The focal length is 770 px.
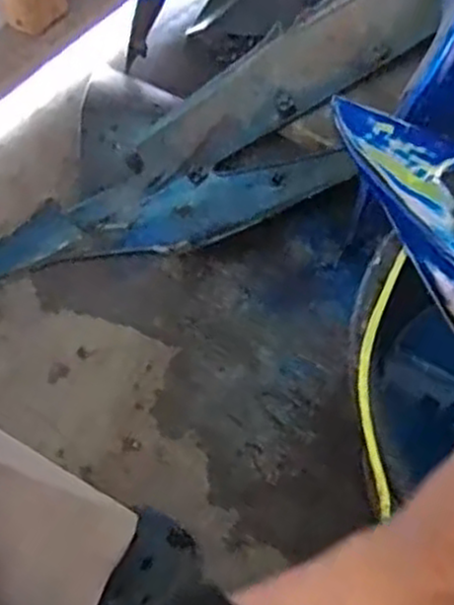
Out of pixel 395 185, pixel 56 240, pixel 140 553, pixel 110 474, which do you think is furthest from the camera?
pixel 56 240

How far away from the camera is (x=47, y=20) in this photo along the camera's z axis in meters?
0.847

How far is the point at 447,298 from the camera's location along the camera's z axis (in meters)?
0.505

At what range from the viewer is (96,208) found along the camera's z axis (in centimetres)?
83.9

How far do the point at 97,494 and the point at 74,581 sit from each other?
6.5 cm

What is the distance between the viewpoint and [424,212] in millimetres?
518

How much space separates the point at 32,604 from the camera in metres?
0.527

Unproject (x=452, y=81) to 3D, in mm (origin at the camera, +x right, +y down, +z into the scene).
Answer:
(215, -211, 714)

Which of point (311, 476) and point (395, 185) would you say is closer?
point (395, 185)

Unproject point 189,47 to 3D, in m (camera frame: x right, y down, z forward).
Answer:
(-0.051, -0.342, 1.020)

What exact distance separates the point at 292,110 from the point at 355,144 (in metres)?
0.335

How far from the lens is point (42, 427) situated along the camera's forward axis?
2.479 ft

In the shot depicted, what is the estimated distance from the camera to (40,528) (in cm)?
51.3

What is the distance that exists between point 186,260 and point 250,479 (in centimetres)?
25.0

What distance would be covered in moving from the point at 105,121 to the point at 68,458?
0.377m

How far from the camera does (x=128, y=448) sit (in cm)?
75.2

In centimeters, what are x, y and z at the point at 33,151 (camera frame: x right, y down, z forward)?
(-24.3, -19.0, 97.3)

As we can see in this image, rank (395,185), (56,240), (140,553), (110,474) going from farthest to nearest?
(56,240), (110,474), (140,553), (395,185)

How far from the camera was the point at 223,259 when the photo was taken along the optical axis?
2.787 feet

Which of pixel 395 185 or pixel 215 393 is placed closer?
pixel 395 185

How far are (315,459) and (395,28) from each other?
0.528m

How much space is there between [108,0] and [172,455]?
521 millimetres

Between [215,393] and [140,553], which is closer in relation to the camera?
[140,553]
